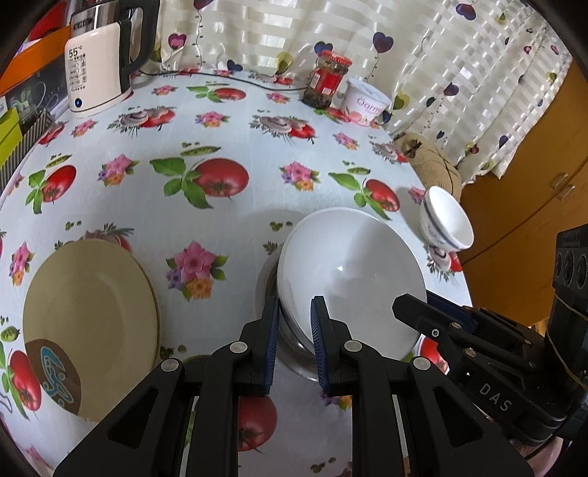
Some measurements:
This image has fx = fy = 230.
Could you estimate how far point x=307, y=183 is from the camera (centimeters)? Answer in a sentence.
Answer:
The depth at point x=307, y=183 is 29.0 cm.
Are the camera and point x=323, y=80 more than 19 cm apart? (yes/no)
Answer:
Yes.
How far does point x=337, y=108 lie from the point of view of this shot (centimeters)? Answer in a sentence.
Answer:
The z-distance from the camera to point x=337, y=108 is 47.2 cm.
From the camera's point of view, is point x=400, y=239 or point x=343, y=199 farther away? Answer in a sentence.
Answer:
Comparing point x=343, y=199 with point x=400, y=239, the object at greater depth is point x=343, y=199.
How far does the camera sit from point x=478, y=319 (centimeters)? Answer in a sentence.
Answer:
The distance from the camera to point x=478, y=319 comes out to 11.8 cm.
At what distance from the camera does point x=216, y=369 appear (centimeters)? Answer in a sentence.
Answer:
The range from the camera to point x=216, y=369 is 6.4 cm.
